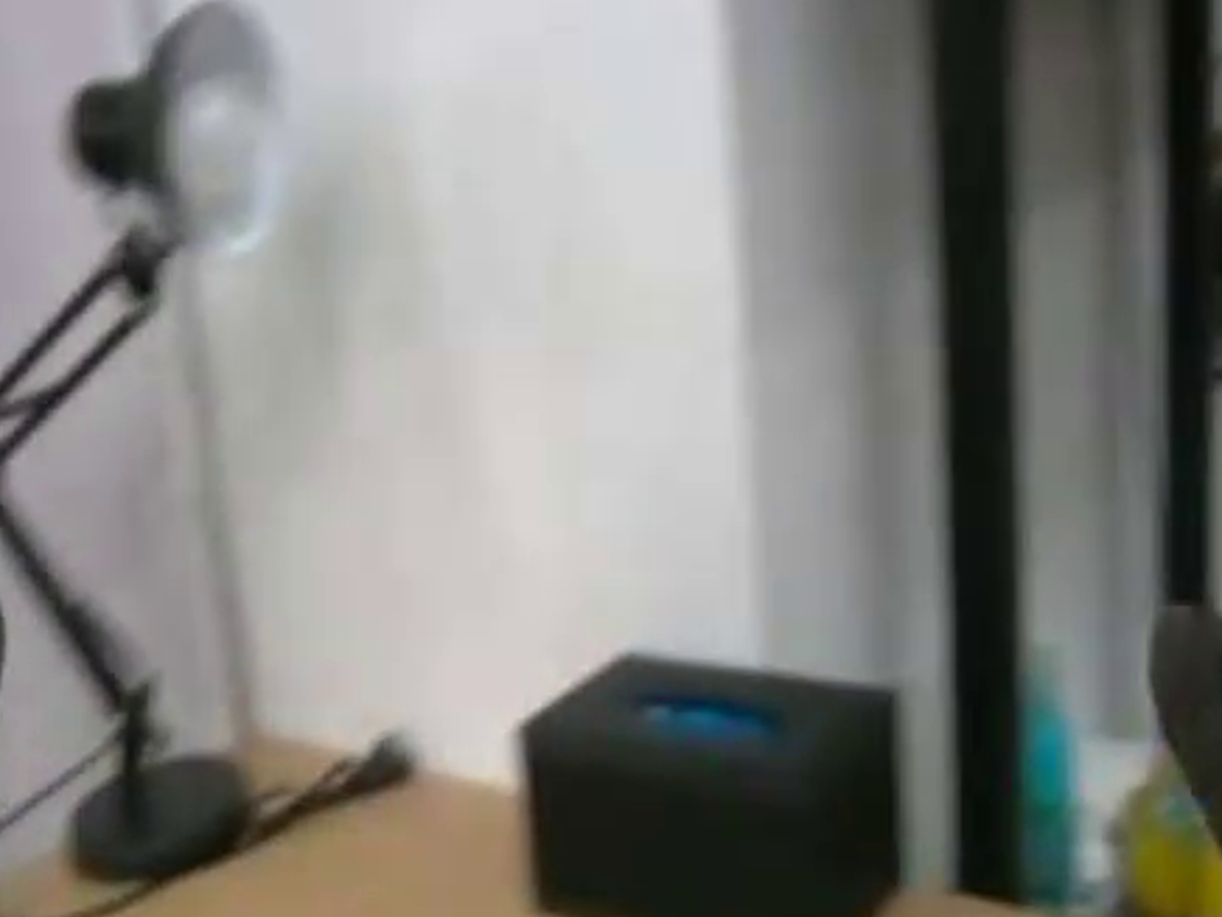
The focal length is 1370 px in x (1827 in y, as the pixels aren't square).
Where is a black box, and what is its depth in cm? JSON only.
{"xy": [707, 803], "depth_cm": 77.1}
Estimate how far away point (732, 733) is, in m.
0.802
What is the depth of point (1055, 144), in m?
1.102
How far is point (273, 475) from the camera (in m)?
1.149
